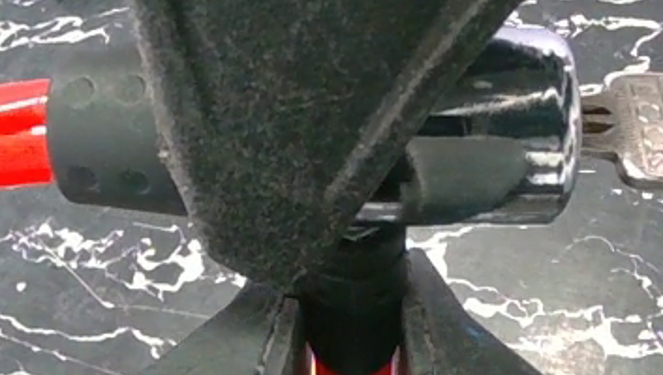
Operator: How far away does point (365, 287) sit from the point where this was shot? I need it in centimeters. Number only.
Robot: 10.8
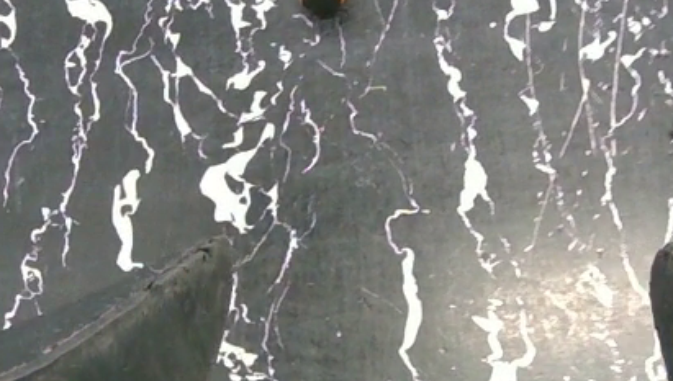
Operator: How far away does point (295, 108) sit from the point where this was shot? I need it in centimeters. Number only.
Robot: 38.2
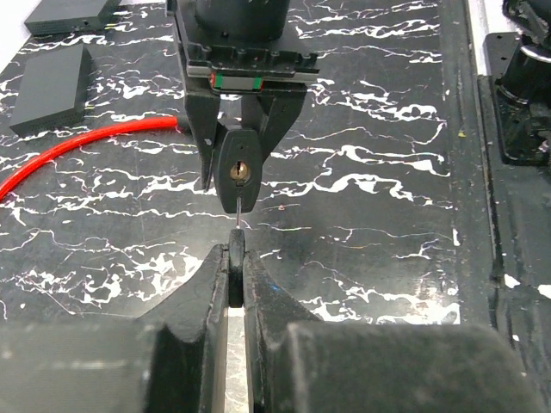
Operator: How far away does point (433, 124) sit from the point where this was shot? I need it in centimeters. Number only.
Robot: 42.7
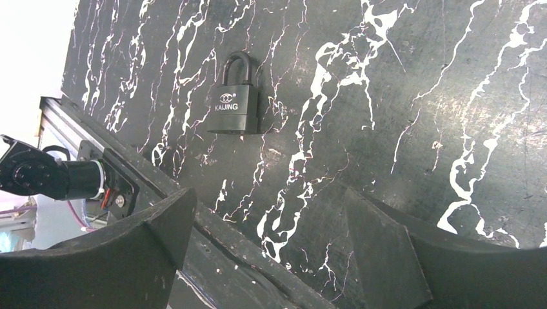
Operator: How far away does point (246, 177) sit from the point where this was shot? I need it in centimeters. Number only.
Robot: 30.6
